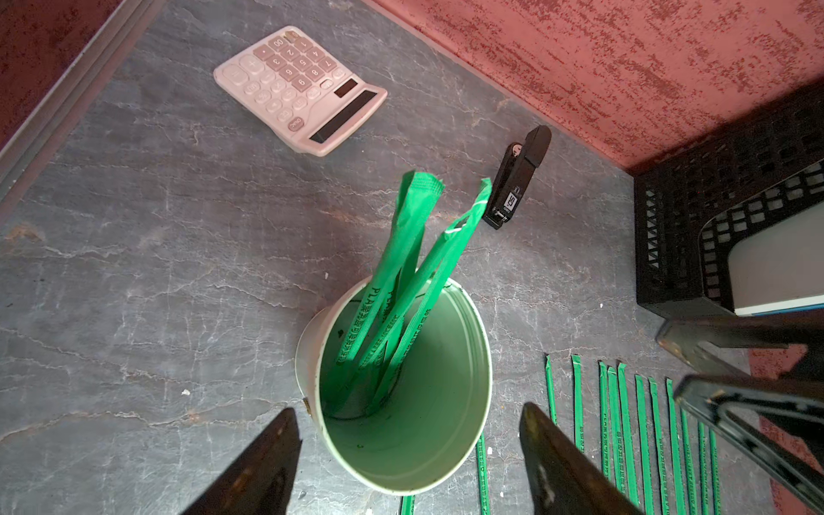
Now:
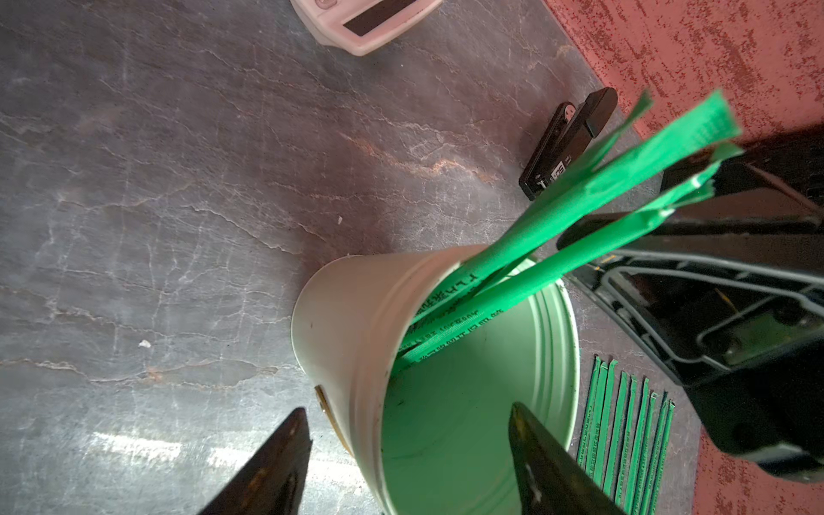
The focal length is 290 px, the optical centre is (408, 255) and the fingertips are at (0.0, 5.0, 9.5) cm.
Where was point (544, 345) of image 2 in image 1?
[470, 338]
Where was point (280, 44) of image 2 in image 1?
[268, 160]
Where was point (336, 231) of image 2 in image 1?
[324, 284]
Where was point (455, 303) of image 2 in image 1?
[385, 313]
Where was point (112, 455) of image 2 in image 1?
[165, 483]
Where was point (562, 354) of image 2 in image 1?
[479, 343]
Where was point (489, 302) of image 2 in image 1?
[399, 306]
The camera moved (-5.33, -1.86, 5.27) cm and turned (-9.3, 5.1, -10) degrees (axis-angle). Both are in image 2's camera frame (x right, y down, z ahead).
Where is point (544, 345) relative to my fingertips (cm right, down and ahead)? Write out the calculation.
Match in image 1: (470, 338)
Lens distortion: small
With the camera's turn undone = (470, 338) rotated by (9.3, -5.1, 10) degrees = (431, 295)
Parallax in x = 431 - 544 = -113 px
Pixels from centre = 431 - 408 = 23 px
Depth = (focal length * move right - pixels from centre * move ahead) / parallax = (290 * (-5.33) - 23 * 5.27) / (-113) = (-1545.7 - 121.21) / (-113) = -1666.91 / (-113) = 14.8 cm
Right of the camera: about 6.9 cm
Down from the camera: about 4.3 cm
From the fingertips = (right, down, depth) - fingertips = (6.9, 4.3, 14.8) - (0.0, 5.0, 9.5) = (6.9, -0.7, 5.3) cm
Between the fingers? no
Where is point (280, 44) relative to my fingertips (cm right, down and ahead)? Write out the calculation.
Match in image 1: (268, 160)
Lens distortion: small
With the camera's turn undone = (268, 160) rotated by (9.3, -5.1, 10) degrees = (248, 69)
Parallax in x = 248 - 280 = -32 px
Pixels from centre = 248 - 408 = -160 px
Depth = (focal length * move right - pixels from centre * move ahead) / parallax = (290 * (-5.33) - (-160) * 5.27) / (-32) = (-1545.7 - (-843.2)) / (-32) = -702.5 / (-32) = 22.0 cm
Right of the camera: about -9.8 cm
Down from the camera: about -15.0 cm
From the fingertips = (right, down, depth) - fingertips = (-9.8, -15.0, 22.0) - (0.0, 5.0, 9.5) = (-9.8, -20.0, 12.5) cm
Between the fingers? no
